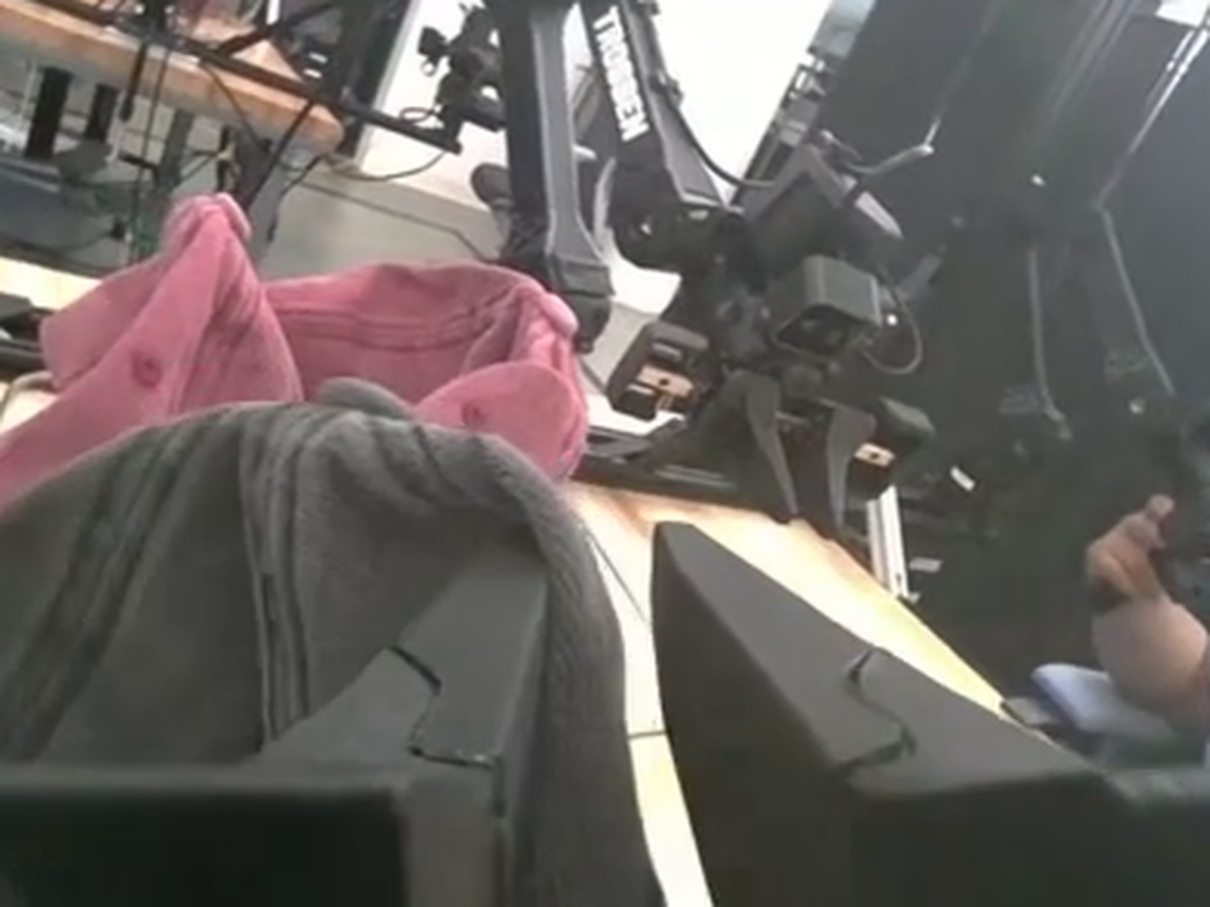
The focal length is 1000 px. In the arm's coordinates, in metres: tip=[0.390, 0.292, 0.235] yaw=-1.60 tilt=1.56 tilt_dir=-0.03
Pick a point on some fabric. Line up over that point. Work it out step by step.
Fabric: at (185, 338)
Spot straight below the gripper: below the picture
Error right in the picture ≈ -0.087 m
Error up in the picture ≈ 0.154 m
Picture right, in the arm's axes = (cos(yaw), sin(yaw)) = (cos(-1.60), sin(-1.60)) = (-0.029, -1.000)
Picture up, in the arm's axes = (-sin(yaw), cos(yaw)) = (1.000, -0.029)
Move = error right * picture right + error up * picture up = -0.087 * (-0.029, -1.000) + 0.154 * (1.000, -0.029) = (0.157, 0.083) m
Goal = tip + move = (0.390, 0.292) + (0.157, 0.083) = (0.547, 0.375) m
Distance to move = sqrt(0.157^2 + 0.083^2) = 0.178 m
Lined up before moving (within 0.02 m)? 0.178 >= 0.02, so no
